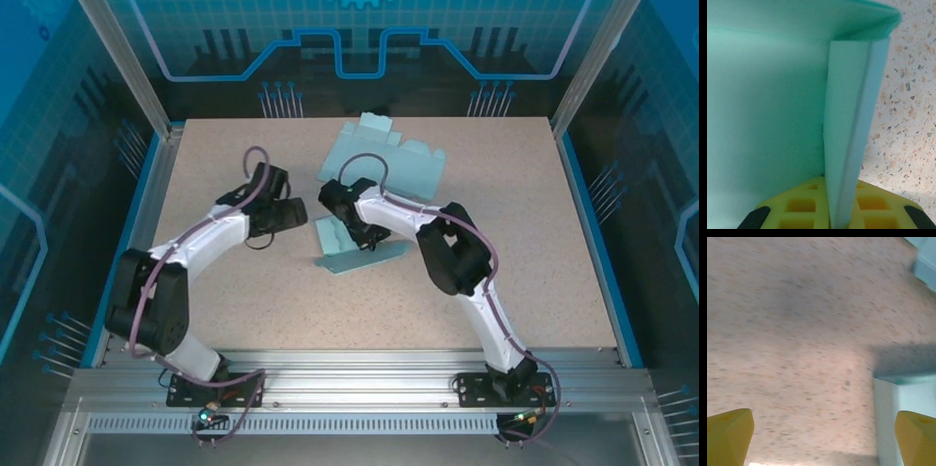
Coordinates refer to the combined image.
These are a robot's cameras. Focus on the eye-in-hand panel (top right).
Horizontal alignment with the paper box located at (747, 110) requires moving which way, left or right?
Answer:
left
